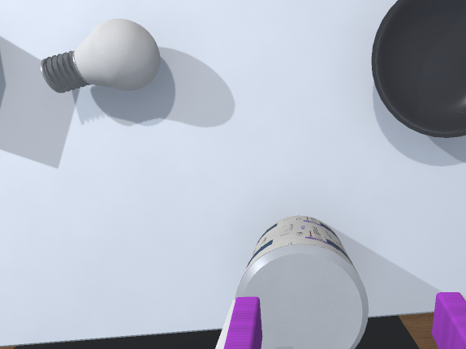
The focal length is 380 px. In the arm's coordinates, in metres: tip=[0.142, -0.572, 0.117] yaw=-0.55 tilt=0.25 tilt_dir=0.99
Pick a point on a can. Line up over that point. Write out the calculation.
Can: at (305, 296)
Spot straight below the gripper: (333, 274)
Error right in the image ≈ -0.015 m
Error up in the image ≈ -0.012 m
Image right, in the arm's axes = (cos(yaw), sin(yaw)) = (cos(-0.55), sin(-0.55)) = (0.853, -0.523)
Image up, in the arm's axes = (-sin(yaw), cos(yaw)) = (0.523, 0.853)
Move = error right * image right + error up * image up = -0.015 * (0.853, -0.523) + (-0.012) * (0.523, 0.853) = (-0.019, -0.002) m
New position = tip + move = (0.142, -0.572) + (-0.019, -0.002) = (0.123, -0.574) m
Distance to move = sqrt((-0.019)^2 + (-0.002)^2) = 0.019 m
Lined up to begin with (within 0.02 m)? 0.019 < 0.02, so yes
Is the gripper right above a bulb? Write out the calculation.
Bulb: at (106, 59)
Spot straight below the gripper: (333, 274)
Error right in the image ≈ -0.142 m
Error up in the image ≈ 0.132 m
Image right, in the arm's axes = (cos(yaw), sin(yaw)) = (cos(-0.55), sin(-0.55)) = (0.853, -0.523)
Image up, in the arm's axes = (-sin(yaw), cos(yaw)) = (0.523, 0.853)
Move = error right * image right + error up * image up = -0.142 * (0.853, -0.523) + 0.132 * (0.523, 0.853) = (-0.052, 0.187) m
New position = tip + move = (0.142, -0.572) + (-0.052, 0.187) = (0.090, -0.385) m
Distance to move = sqrt((-0.052)^2 + 0.187^2) = 0.194 m
Lined up (within 0.02 m)? 0.194 >= 0.02, so no
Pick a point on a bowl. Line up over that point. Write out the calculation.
Bowl: at (449, 63)
Spot straight below the gripper: (333, 274)
Error right in the image ≈ 0.104 m
Error up in the image ≈ 0.132 m
Image right, in the arm's axes = (cos(yaw), sin(yaw)) = (cos(-0.55), sin(-0.55)) = (0.853, -0.523)
Image up, in the arm's axes = (-sin(yaw), cos(yaw)) = (0.523, 0.853)
Move = error right * image right + error up * image up = 0.104 * (0.853, -0.523) + 0.132 * (0.523, 0.853) = (0.158, 0.058) m
New position = tip + move = (0.142, -0.572) + (0.158, 0.058) = (0.300, -0.514) m
Distance to move = sqrt(0.158^2 + 0.058^2) = 0.168 m
Lined up to begin with (within 0.02 m)? 0.168 >= 0.02, so no
